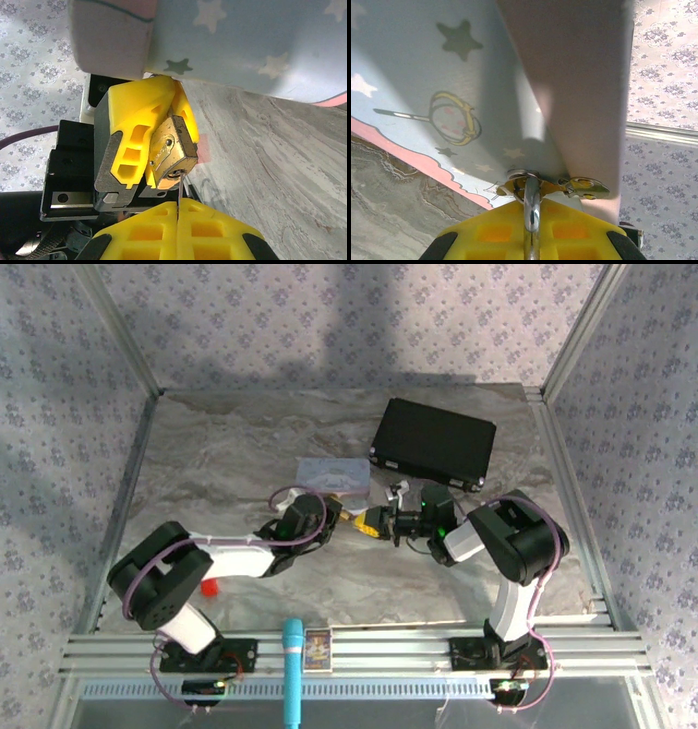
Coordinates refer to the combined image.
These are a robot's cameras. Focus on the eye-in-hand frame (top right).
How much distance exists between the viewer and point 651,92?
24.27 inches

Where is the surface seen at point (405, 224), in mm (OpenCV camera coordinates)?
(-72, 55, 124)

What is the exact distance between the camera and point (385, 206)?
11.2 cm

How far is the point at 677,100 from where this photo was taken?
1.975 feet

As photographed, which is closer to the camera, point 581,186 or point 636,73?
point 581,186

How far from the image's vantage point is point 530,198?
68 mm

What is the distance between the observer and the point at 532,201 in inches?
2.67

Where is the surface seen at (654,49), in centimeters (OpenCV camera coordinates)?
(30.3, -19.3, 49.9)

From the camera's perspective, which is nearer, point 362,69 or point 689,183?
point 362,69

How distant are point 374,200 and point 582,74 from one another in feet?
0.389

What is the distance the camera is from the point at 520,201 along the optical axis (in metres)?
0.083

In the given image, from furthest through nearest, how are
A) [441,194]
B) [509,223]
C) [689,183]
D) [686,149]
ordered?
[686,149] → [689,183] → [441,194] → [509,223]

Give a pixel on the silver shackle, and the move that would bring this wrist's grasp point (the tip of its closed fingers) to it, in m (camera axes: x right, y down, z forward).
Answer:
(532, 197), offset (0.000, -0.013, -0.024)

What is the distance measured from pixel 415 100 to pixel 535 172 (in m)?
0.047

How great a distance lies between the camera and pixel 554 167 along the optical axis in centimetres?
7.4

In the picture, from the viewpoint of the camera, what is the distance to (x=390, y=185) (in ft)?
0.369

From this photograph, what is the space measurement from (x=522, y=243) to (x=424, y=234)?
0.109 meters
